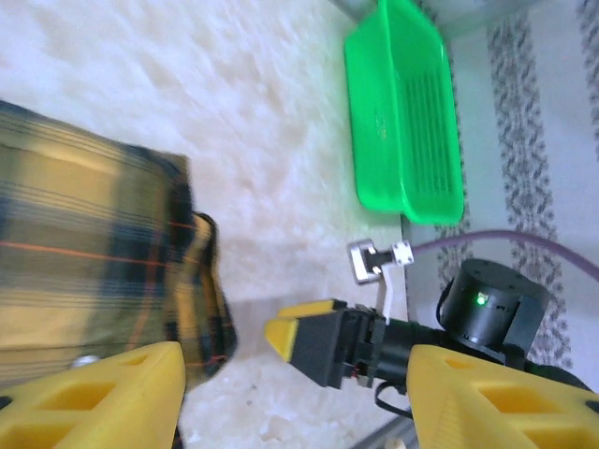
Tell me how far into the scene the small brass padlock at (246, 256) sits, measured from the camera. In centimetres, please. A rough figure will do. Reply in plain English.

I can't tell, because I don't see any small brass padlock.

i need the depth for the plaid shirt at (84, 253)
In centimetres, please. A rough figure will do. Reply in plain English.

From the lens, the plaid shirt at (84, 253) is about 23 centimetres away.

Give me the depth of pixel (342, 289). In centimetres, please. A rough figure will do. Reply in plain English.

Relative to the camera, pixel (342, 289) sits at a depth of 55 centimetres.

